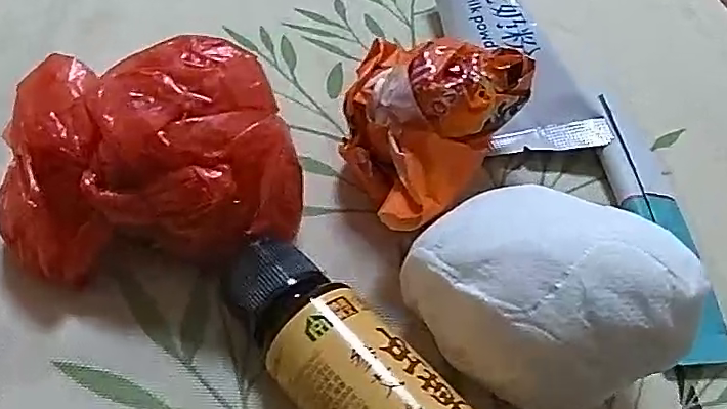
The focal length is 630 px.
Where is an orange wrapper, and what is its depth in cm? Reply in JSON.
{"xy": [423, 109], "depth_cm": 13.2}
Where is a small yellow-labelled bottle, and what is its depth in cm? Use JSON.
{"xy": [367, 391], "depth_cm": 10.8}
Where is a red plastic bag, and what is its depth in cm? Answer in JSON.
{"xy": [173, 150], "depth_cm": 12.3}
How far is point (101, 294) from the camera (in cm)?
14.3
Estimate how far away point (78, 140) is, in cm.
12.5
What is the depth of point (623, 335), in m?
0.103
